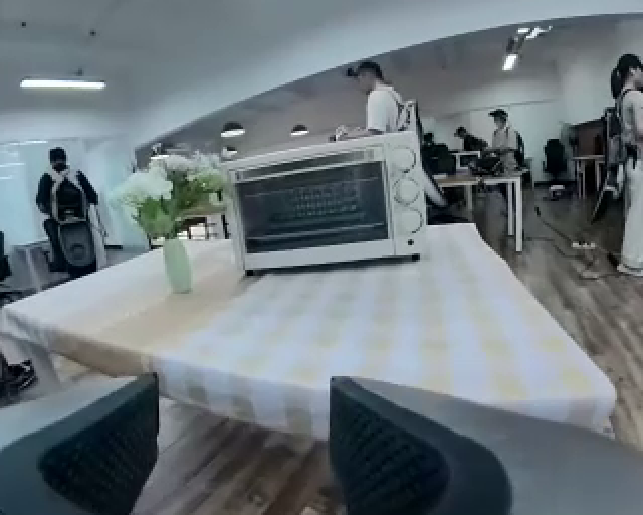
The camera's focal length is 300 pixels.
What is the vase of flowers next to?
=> The vase of flowers is next to the toaster oven on the table.
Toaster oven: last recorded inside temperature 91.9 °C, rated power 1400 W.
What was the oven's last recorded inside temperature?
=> 91.9 °C
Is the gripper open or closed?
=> It is open.
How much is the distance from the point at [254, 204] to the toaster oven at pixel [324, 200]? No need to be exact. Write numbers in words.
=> Sixteen centimetres
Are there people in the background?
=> Yes, several people are in the background.
